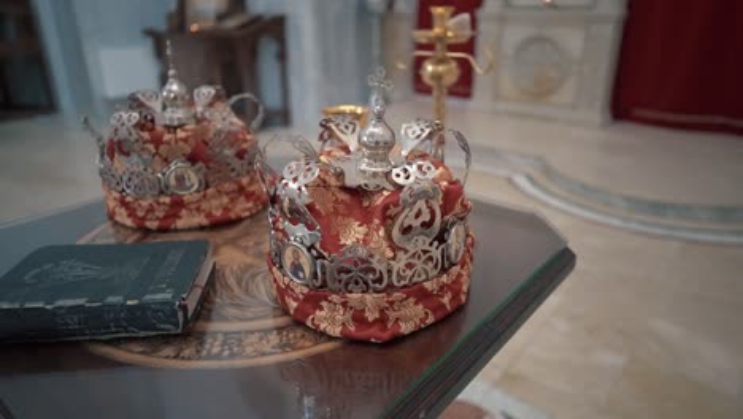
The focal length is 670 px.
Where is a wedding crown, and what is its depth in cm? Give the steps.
Location: (367, 215)
Endpoints: (278, 291), (462, 135)
Apparent span = sqrt((462 - 278)**2 + (291 - 135)**2) = 241 px
Actual span ~ 24.0 cm
Distance = focal length * actual span / apparent span = 670 * 24.0 / 241 = 66.7 cm
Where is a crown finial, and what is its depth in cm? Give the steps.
Location: (377, 129)
Endpoints: (375, 172), (380, 67)
Apparent span = sqrt((380 - 375)**2 + (172 - 67)**2) = 105 px
Actual span ~ 11.1 cm
Distance = focal length * actual span / apparent span = 670 * 11.1 / 105 = 70.8 cm
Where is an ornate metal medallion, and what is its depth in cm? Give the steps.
Location: (456, 242)
Endpoints: (451, 264), (459, 221)
Apparent span = sqrt((459 - 451)**2 + (264 - 221)**2) = 44 px
Actual span ~ 4.5 cm
Distance = focal length * actual span / apparent span = 670 * 4.5 / 44 = 68.5 cm
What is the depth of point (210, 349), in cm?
65.8
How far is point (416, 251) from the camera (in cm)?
66.2
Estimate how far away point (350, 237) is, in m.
0.65
